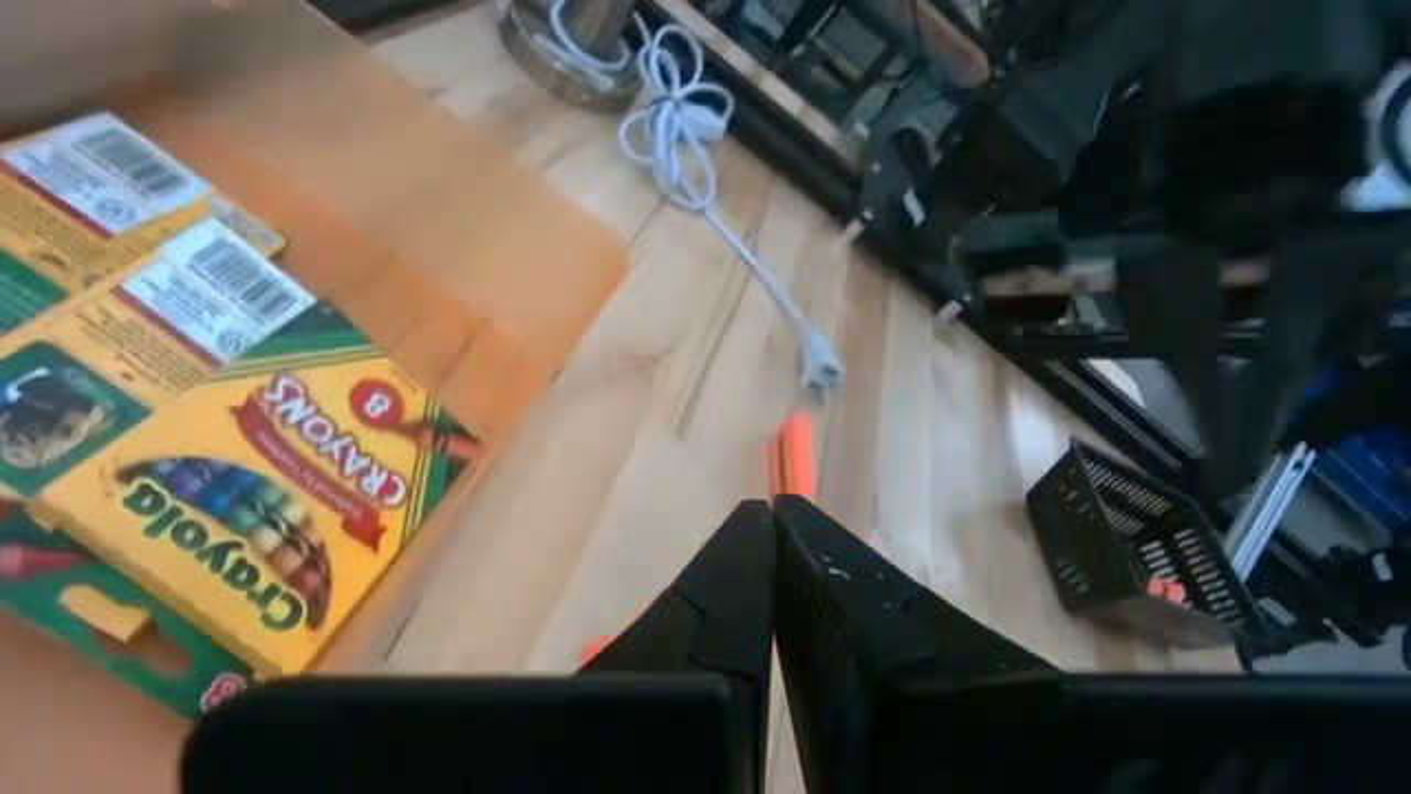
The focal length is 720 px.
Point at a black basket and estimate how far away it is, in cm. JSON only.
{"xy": [1154, 539], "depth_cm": 53.0}
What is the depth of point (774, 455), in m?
0.366
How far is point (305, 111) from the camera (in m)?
0.271
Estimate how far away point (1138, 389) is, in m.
0.744
